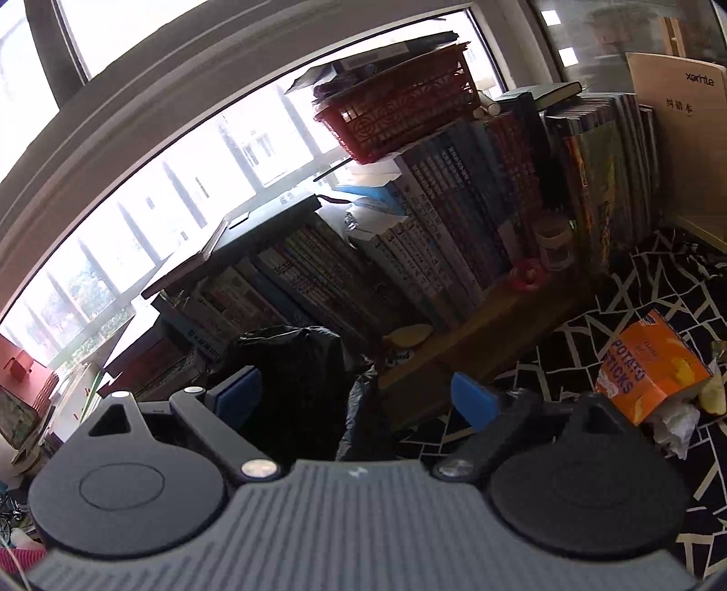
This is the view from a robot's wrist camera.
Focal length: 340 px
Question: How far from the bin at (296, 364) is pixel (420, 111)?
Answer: around 31.3 centimetres

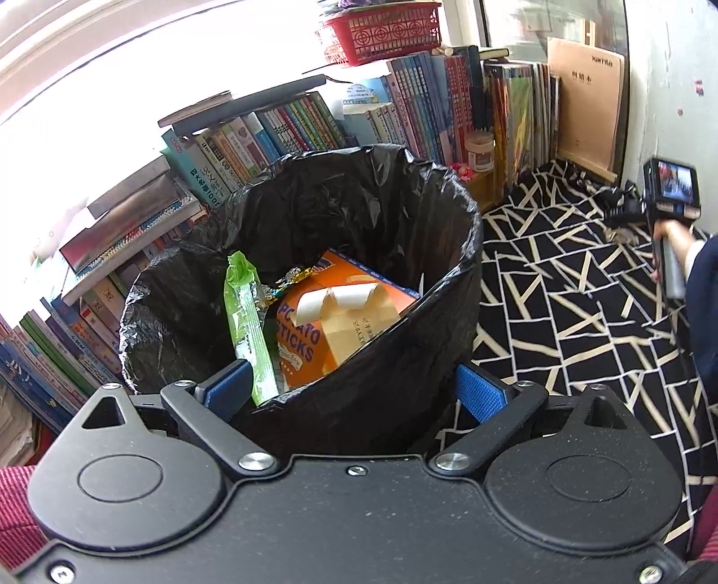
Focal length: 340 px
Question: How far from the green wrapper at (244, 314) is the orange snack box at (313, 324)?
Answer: around 7.3 centimetres

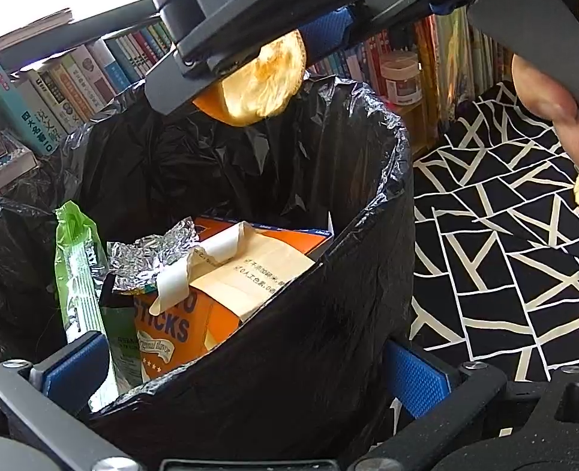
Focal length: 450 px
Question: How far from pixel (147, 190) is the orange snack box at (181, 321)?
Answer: around 13.0 centimetres

